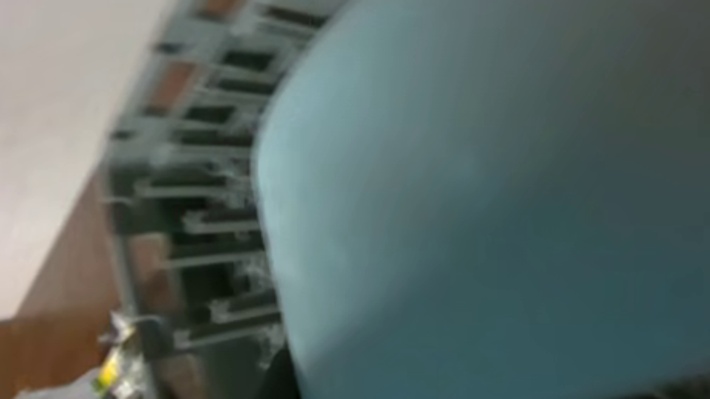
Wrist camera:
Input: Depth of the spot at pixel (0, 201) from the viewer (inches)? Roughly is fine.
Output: It's 26 in away.
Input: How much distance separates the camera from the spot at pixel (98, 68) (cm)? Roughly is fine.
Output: It's about 51 cm away.
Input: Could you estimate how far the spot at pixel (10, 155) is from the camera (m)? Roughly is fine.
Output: Depth: 0.58 m.
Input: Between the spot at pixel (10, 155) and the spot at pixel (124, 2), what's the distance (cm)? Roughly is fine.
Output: 29 cm
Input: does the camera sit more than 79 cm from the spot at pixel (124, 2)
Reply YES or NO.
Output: NO
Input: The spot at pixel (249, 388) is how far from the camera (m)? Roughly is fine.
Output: I'd estimate 0.36 m.
